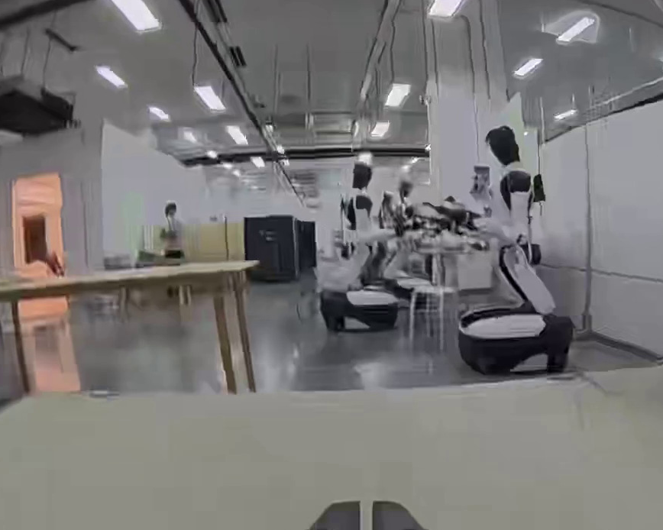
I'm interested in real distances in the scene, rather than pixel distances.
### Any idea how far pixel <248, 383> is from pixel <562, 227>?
~2.95 m

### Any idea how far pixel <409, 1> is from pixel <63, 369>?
~6.80 m

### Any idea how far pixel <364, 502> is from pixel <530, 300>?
~2.31 m

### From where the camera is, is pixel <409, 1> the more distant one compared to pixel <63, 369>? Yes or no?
yes

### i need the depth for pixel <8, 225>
~6.36 m

